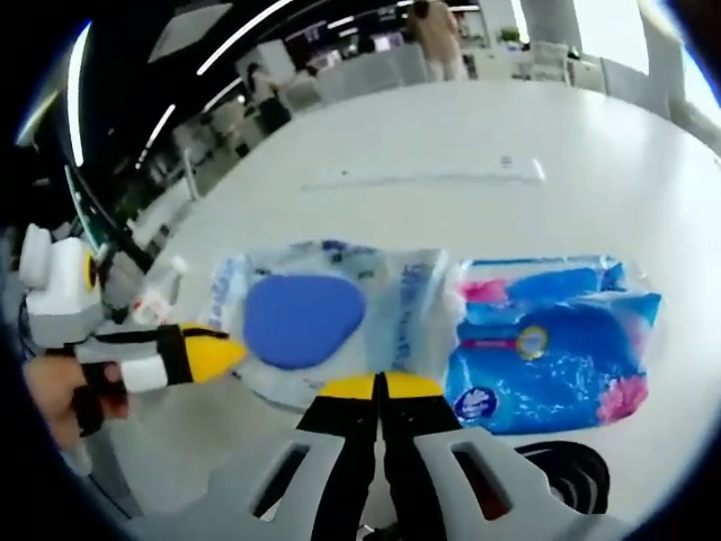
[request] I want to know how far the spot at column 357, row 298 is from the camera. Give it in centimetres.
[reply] Depth: 15.6 cm.
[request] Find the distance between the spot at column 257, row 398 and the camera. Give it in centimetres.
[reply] About 13.7 cm.
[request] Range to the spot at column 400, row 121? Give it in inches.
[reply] Looks like 14.9 in.
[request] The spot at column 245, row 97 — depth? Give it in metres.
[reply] The spot at column 245, row 97 sits about 2.724 m away.
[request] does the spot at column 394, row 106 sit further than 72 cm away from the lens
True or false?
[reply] False
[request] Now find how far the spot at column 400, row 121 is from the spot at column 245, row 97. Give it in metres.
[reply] The distance is about 3.964 m.
